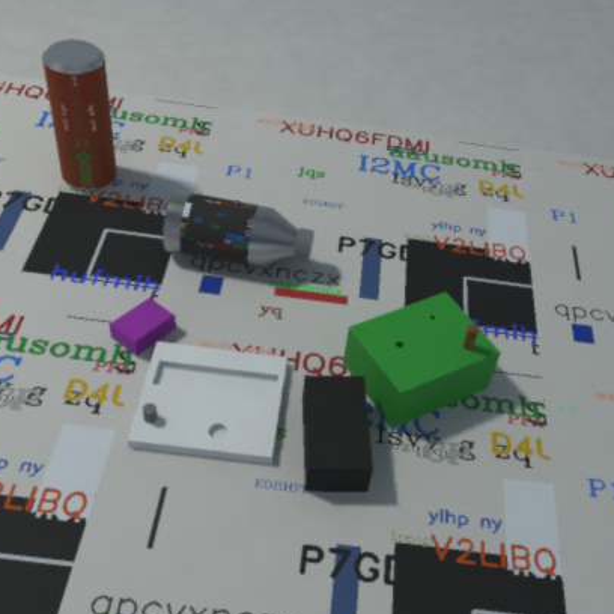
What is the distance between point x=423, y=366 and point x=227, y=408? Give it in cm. 16
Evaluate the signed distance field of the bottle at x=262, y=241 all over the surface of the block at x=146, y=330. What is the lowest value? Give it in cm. 6
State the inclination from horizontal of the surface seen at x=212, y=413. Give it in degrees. 0
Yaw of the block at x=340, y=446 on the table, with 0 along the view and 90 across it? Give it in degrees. 6
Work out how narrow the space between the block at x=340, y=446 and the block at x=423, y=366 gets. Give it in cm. 1
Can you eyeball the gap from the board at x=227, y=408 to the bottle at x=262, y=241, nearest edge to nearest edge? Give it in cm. 10
